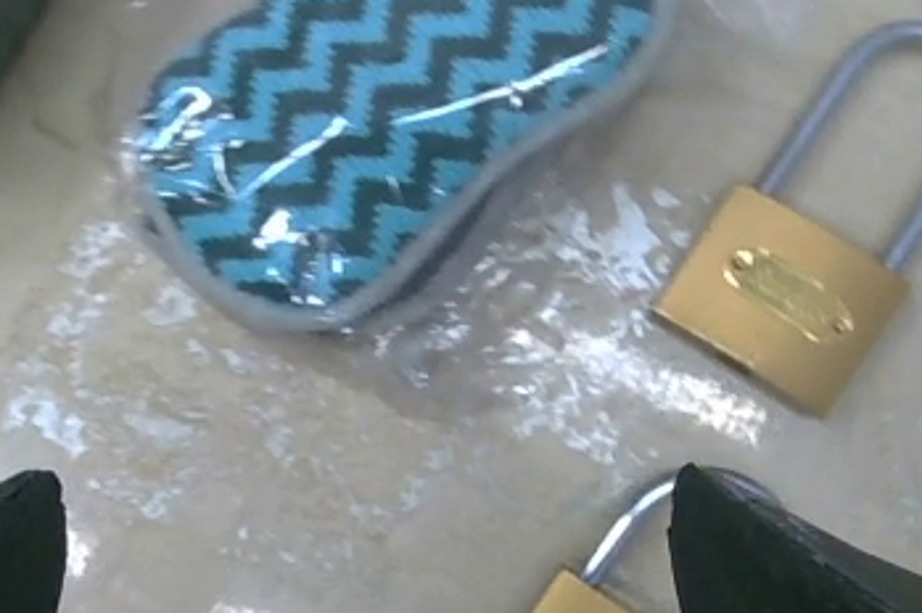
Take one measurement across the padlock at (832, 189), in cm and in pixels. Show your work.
Real size ≈ 4.8 cm
Edge pixels: (778, 153), (916, 247)
Size in pixels = √((916 − 778)² + (247 − 153)²) = 167 px
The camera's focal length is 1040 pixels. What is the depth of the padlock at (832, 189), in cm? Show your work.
Distance from the camera = focal length × real size / size in pixels = 1040 × 4.8 / 167 = 29.9 cm
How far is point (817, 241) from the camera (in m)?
0.288
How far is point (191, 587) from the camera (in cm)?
32.3
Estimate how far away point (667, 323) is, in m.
0.300
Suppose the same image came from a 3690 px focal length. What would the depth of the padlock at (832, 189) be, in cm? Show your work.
Distance from the camera = focal length × real size / size in pixels = 3690 × 4.8 / 167 = 106.1 cm
